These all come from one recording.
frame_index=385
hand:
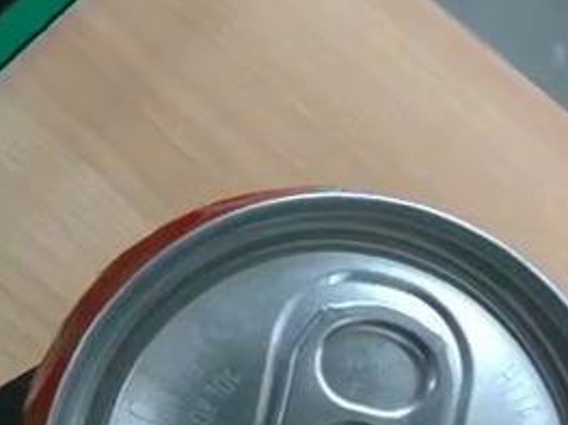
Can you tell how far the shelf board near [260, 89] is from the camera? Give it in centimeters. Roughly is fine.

21

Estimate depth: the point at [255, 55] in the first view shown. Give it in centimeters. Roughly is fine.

21

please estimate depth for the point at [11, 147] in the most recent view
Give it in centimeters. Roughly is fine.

19

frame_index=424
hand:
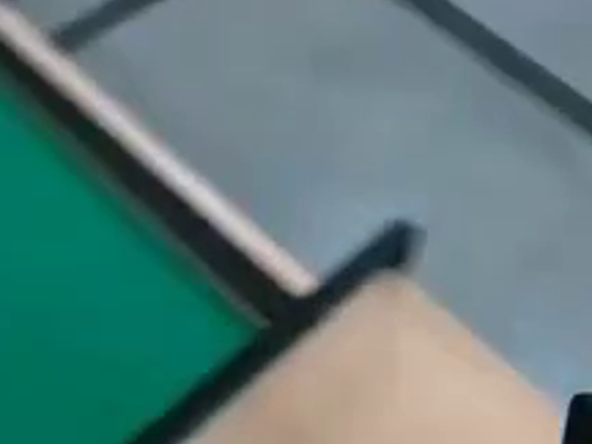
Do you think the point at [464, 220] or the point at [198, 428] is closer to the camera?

point at [198, 428]

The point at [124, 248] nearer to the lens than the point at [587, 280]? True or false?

true

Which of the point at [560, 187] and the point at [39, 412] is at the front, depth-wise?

point at [39, 412]

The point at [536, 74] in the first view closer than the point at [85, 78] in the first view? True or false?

false

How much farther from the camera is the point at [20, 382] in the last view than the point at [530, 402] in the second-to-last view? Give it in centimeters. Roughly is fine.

43

